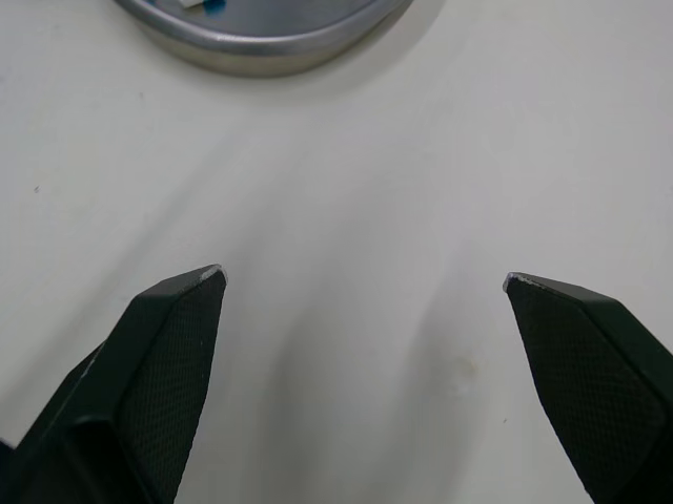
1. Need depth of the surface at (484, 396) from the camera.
5.3 in or so.
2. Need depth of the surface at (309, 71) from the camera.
6.5 in or so.
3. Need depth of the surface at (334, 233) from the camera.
5.8 in or so.
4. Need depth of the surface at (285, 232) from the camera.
5.7 in or so.
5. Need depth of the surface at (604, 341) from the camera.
2.6 in or so.
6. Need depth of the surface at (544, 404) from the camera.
3.4 in or so.
